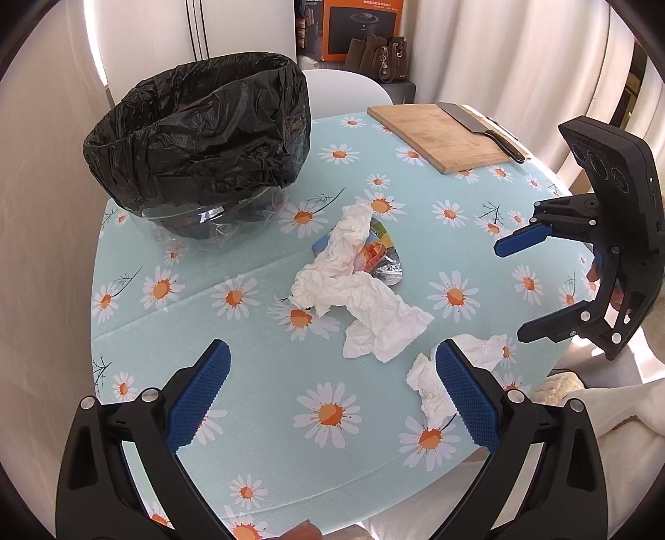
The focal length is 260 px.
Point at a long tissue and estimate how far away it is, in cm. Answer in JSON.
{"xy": [353, 291], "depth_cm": 21.4}
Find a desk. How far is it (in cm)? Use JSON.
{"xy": [137, 332], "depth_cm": 23.0}
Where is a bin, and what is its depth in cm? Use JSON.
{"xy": [200, 137], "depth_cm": 14.3}
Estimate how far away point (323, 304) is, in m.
0.236
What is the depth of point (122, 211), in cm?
33.7
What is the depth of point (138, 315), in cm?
24.2
